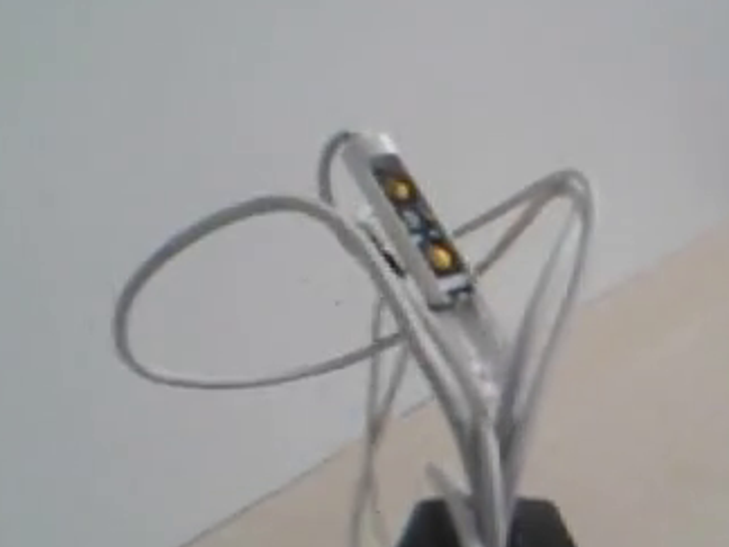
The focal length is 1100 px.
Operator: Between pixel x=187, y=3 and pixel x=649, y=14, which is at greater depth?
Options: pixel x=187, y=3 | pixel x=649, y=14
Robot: pixel x=649, y=14
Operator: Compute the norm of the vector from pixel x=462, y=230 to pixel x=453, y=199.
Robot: 1.6 centimetres
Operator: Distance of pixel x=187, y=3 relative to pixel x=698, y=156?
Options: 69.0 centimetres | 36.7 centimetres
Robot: 36.7 centimetres
